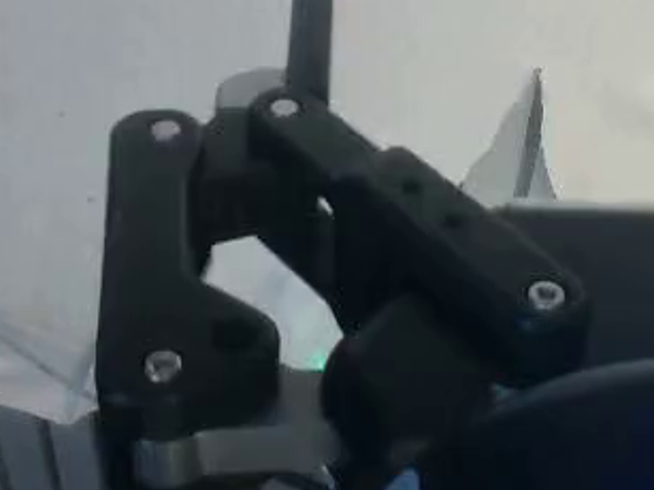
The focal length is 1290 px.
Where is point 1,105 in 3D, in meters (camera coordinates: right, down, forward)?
(-0.184, -0.079, 0.744)

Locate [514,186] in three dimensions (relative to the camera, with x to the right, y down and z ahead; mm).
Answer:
(113, -35, 772)

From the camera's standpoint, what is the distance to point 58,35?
0.70 meters

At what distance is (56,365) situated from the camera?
3.080 ft

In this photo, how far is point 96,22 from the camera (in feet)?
2.27

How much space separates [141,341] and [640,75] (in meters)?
0.60

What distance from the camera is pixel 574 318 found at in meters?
0.13

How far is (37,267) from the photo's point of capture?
85.6cm

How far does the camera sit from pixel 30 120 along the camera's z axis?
0.75 m

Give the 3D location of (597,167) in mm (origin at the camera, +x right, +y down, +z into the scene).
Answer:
(160, -46, 756)

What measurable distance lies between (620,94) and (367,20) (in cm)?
15.0

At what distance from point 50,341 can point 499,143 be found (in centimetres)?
36.2

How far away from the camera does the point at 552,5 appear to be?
0.67 meters

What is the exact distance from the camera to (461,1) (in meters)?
0.67

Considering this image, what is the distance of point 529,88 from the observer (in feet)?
2.33
